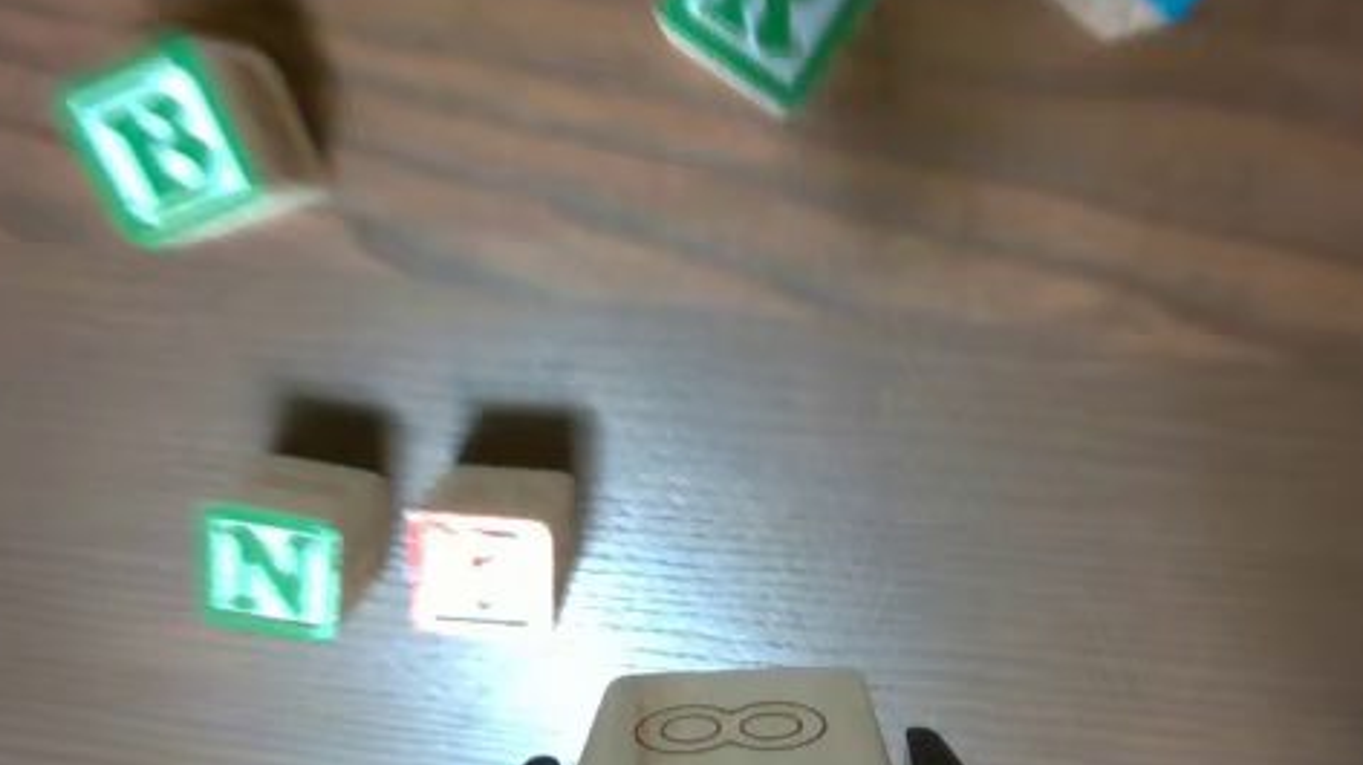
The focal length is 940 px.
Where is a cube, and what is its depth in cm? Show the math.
Position in the image: (183, 122)
Endpoints: (96, 185), (290, 95)
Span in pixels = √((290 − 96)² + (185 − 95)²) = 214 px
True span ≈ 4.1 cm
Distance from the camera = focal length × true span ÷ span in pixels = 940 × 4.1 ÷ 214 = 18.0 cm
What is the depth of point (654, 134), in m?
0.197
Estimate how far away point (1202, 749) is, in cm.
24.3
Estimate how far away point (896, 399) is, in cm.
21.5
